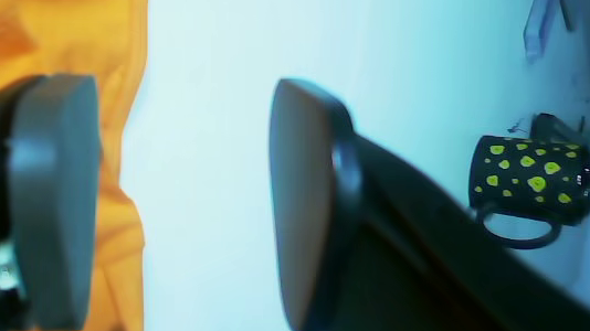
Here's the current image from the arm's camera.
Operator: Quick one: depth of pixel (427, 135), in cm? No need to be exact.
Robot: roughly 54 cm
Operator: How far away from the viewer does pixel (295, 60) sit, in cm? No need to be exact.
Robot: roughly 33 cm
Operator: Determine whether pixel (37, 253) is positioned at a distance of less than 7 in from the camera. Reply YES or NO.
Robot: YES
